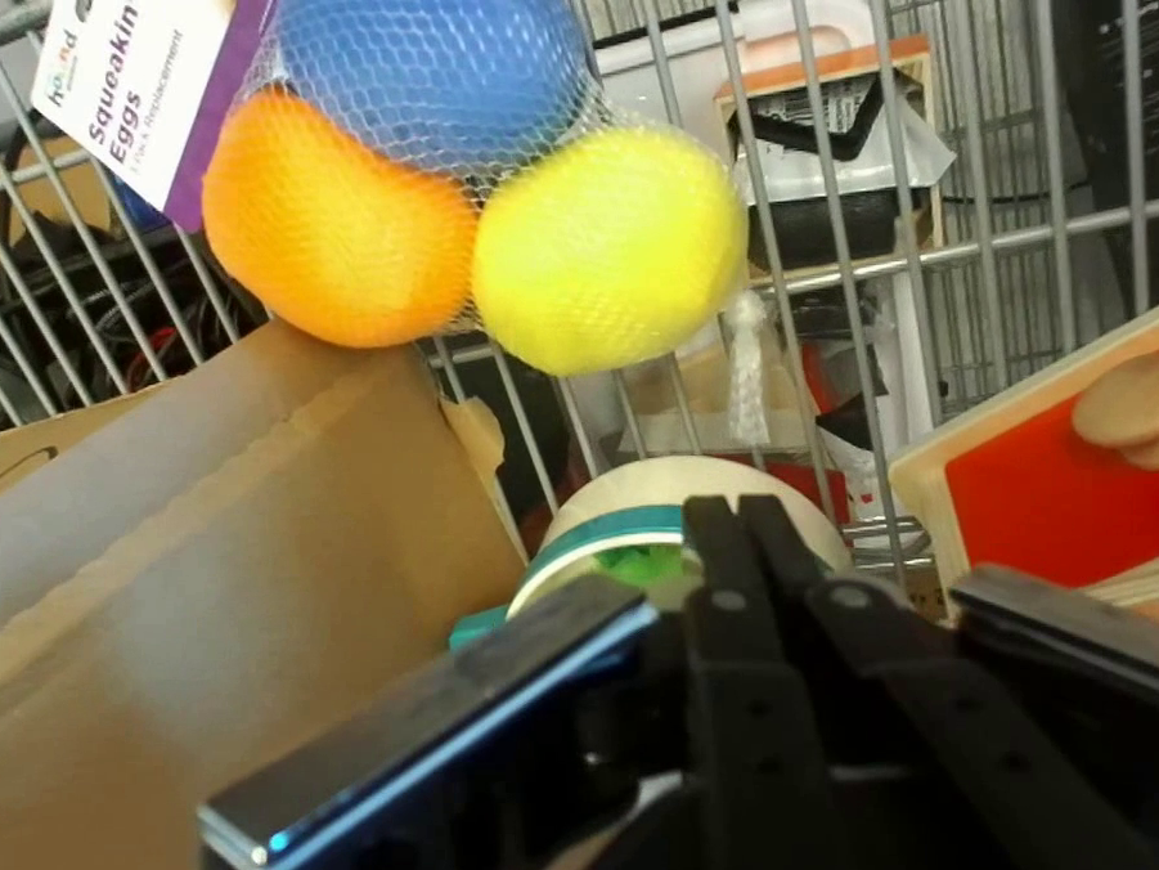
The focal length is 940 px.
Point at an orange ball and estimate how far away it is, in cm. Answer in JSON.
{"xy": [340, 229], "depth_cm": 26.2}
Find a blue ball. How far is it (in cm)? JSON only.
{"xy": [449, 79], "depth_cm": 23.3}
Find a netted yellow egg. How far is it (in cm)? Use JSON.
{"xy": [609, 242], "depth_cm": 24.9}
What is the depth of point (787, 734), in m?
0.09
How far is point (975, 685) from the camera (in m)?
0.10
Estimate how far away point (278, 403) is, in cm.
29.6
